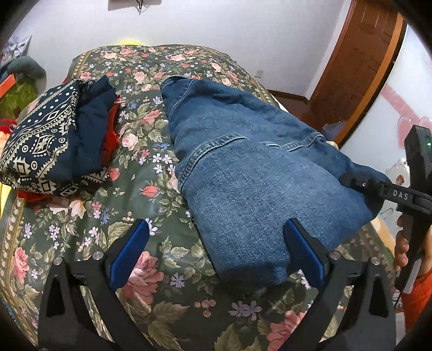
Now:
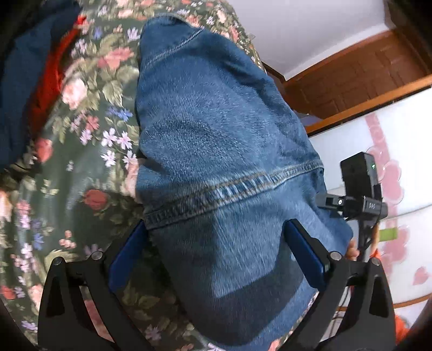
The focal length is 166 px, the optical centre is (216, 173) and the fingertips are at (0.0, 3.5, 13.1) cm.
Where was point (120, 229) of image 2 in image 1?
[166, 208]
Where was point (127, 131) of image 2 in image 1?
[167, 153]
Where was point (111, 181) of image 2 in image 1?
[160, 180]
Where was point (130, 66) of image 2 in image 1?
[162, 119]
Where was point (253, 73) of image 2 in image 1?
[232, 94]
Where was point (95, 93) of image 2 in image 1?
[144, 138]
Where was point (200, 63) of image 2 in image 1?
[199, 100]
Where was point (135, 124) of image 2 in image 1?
[172, 149]
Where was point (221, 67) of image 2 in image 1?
[212, 98]
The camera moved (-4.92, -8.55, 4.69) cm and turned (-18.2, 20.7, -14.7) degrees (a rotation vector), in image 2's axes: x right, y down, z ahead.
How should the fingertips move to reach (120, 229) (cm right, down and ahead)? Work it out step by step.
Same point in image 1: (166, 208)
Lens distortion: too large to triangulate
Depth ≈ 11.2 cm
Right of the camera ≈ -7.7 cm
Down from the camera ≈ 4.5 cm
From the fingertips = (right, down, depth) - fingertips = (-7.7, 4.5, 11.2) - (0.0, 3.5, 13.1) = (-7.7, 1.0, -1.9) cm
Would the fingertips close on that exact spot? no
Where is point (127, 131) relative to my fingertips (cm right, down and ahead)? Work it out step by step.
Same point in image 1: (167, 153)
Lens distortion: significant, but it mostly cancels in the depth
Corrected for the turn = (167, 153) rotated by (18.2, -20.7, 14.7) degrees = (97, 58)
Shift in y = 58 - 131 = -73 px
Pixels from centre = 58 - 173 = -115 px
Depth = (focal length * move down - pixels from centre * move ahead) / shift = (166 * (-8.55) - (-115) * 4.69) / (-73) = (-1419.3 - (-539.35)) / (-73) = -879.95 / (-73) = 12.1 cm
Right of the camera ≈ -7.5 cm
Down from the camera ≈ -3.6 cm
From the fingertips = (right, down, depth) - fingertips = (-7.5, -3.6, 12.1) - (0.0, 3.5, 13.1) = (-7.5, -7.1, -1.0) cm
Would the fingertips close on that exact spot? no
